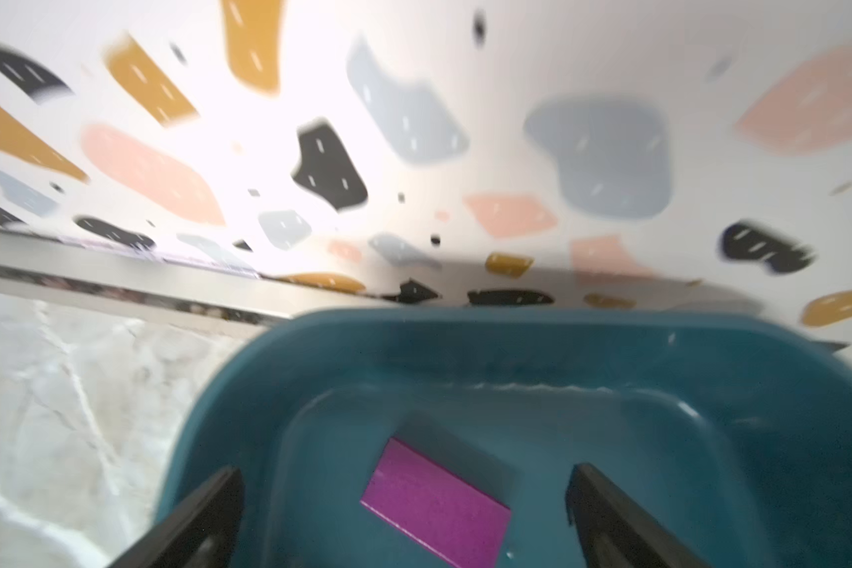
Along the gripper's forward direction, how far do the fingertips have left to the storage bin @ x=505, y=337? Tell me briefly.
Answer: 5.1 cm.
Could you tell me the side and height adjustment to line the gripper up with the storage bin @ x=505, y=337? Tell me briefly.
Answer: Just 3.8 cm right and 1.2 cm up.
